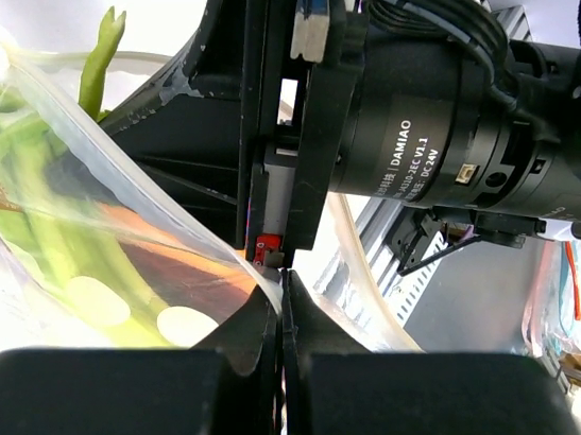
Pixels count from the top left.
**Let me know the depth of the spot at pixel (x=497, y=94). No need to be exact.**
In this image, the depth of the spot at pixel (x=497, y=94) is roughly 12 centimetres.

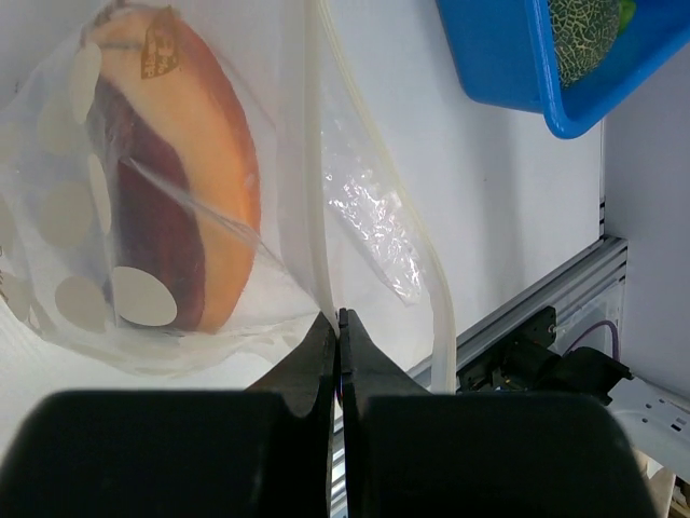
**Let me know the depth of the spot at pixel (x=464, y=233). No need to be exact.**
In this image, the depth of the spot at pixel (x=464, y=233) is roughly 50 centimetres.

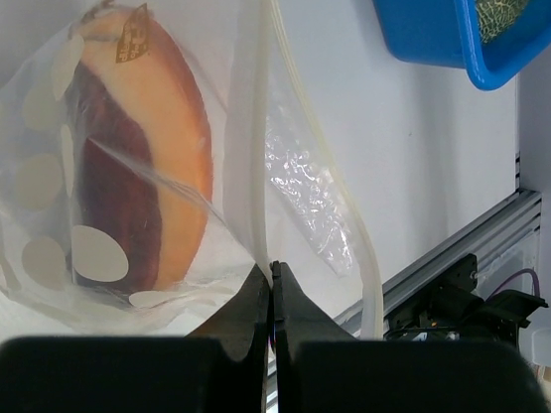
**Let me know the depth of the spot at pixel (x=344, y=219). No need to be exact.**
In this image, the depth of the spot at pixel (x=344, y=219) is roughly 46 centimetres.

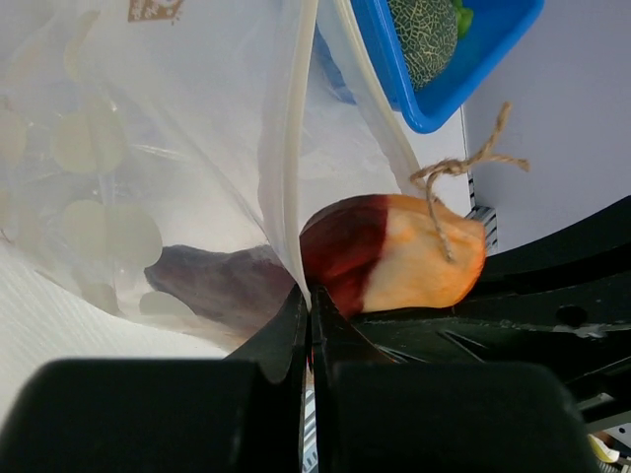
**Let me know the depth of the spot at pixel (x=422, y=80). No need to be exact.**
In this image, the depth of the spot at pixel (x=422, y=80) is roughly 37 centimetres.

